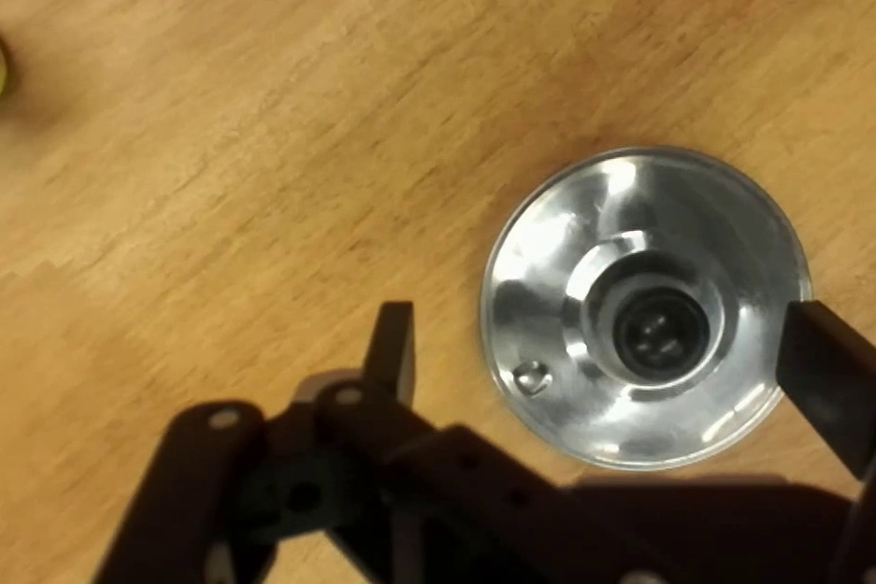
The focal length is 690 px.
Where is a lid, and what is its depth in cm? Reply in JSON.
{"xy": [647, 309], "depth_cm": 18.1}
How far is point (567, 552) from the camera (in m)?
0.073
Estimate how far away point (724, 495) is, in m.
0.094
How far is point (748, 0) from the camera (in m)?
0.194
